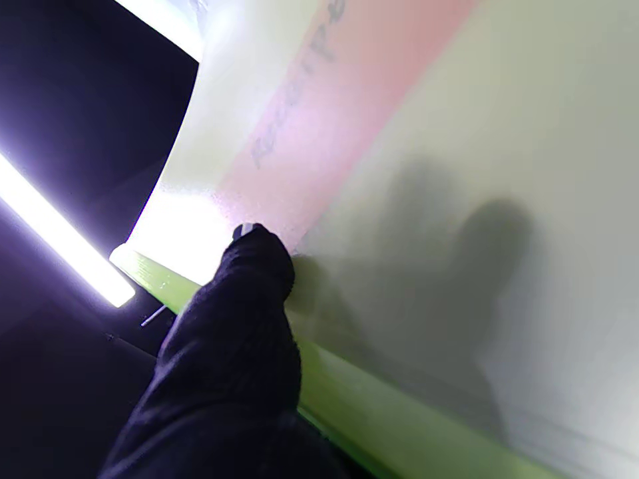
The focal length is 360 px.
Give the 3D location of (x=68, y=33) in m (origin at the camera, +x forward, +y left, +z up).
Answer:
(2.672, 1.772, 1.453)

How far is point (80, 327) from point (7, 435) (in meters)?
0.563

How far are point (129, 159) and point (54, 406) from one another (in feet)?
5.092

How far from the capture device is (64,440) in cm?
179.8

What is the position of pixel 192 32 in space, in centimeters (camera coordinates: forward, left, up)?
(80.4, 27.0, 44.1)

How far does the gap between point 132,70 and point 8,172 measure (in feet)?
4.762

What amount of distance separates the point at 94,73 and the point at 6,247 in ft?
4.760

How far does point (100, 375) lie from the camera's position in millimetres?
1922

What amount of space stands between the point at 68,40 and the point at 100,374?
231.2 cm

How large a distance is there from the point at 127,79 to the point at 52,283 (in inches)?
63.22

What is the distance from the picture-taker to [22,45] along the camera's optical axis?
2.551 m

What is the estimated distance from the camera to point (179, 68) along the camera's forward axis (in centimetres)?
274.2

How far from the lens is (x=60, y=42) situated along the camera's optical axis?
8.650ft

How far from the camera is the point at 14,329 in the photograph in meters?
1.854

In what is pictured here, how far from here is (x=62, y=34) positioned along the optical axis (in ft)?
8.733

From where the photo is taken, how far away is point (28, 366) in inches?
72.37

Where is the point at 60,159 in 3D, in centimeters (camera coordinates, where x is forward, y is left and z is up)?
(241.3, 166.6, 51.4)

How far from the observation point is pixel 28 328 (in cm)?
188.1
